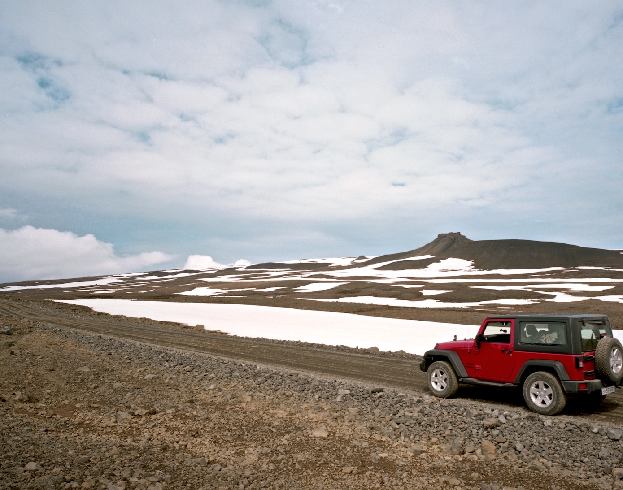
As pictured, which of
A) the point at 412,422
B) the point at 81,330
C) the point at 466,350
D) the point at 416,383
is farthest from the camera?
the point at 81,330

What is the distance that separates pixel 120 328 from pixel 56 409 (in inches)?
930

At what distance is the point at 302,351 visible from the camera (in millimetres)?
23799

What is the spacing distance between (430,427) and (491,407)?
101 inches

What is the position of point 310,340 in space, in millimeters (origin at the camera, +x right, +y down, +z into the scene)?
(45, 6591, 29814)

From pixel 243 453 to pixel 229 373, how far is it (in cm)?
822

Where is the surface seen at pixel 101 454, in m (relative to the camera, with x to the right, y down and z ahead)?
(-3.59, 3.65, 7.99)

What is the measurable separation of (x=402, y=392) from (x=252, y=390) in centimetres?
462

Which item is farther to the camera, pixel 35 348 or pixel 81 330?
pixel 81 330

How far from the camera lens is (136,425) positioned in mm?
9778

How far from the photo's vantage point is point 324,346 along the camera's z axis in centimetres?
2624

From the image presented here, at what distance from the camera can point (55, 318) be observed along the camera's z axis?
39.0 m

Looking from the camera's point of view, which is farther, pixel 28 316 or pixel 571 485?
pixel 28 316

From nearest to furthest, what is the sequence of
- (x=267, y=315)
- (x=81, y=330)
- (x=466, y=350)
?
(x=466, y=350) < (x=81, y=330) < (x=267, y=315)

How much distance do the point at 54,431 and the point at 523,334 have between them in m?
10.9

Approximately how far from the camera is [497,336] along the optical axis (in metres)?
11.5

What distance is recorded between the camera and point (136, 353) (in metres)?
19.9

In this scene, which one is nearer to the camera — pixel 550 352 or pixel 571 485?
pixel 571 485

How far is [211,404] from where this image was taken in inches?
459

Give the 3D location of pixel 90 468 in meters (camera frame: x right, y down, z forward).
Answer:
(-3.47, 3.57, 7.36)

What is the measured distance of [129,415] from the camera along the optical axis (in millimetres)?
10273

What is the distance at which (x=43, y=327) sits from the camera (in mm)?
27773

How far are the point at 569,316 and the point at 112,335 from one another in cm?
2577
